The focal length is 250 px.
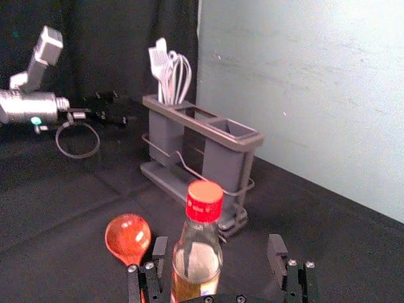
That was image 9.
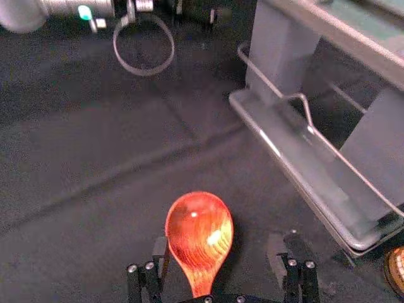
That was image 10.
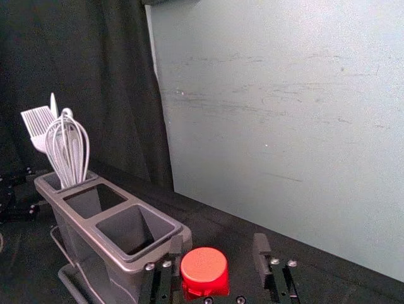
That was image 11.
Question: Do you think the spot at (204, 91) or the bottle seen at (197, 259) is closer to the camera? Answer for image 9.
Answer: The bottle seen at (197, 259) is closer to the camera.

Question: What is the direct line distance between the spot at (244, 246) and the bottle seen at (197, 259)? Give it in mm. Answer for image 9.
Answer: Around 203 mm, point to point.

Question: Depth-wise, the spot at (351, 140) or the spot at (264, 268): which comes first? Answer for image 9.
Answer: The spot at (264, 268) is nearer the lens.

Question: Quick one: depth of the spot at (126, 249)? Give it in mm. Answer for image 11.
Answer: Its depth is about 235 mm.

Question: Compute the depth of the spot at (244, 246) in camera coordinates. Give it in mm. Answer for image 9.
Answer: Close to 386 mm.

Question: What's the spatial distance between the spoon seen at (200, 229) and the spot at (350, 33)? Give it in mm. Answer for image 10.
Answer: My estimate is 195 mm.

